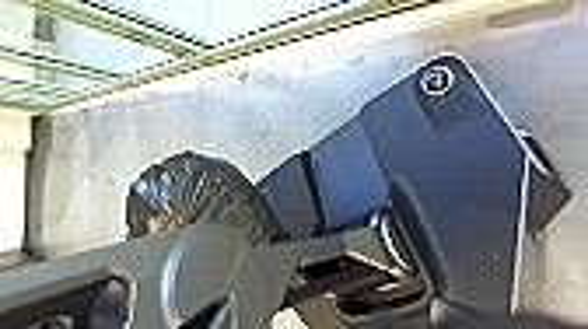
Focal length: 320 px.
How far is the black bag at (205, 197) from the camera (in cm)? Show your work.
True span ≈ 24.1 cm
Opposite edges: (131, 194), (264, 201)
Span in pixels = √((264 - 131)² + (201 - 194)²) = 133 px
Distance from the camera = focal length × true span / span in pixels = 320 × 24.1 / 133 = 58.0 cm
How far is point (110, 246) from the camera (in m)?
0.249
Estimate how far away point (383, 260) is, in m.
0.513
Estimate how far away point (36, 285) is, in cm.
21.8
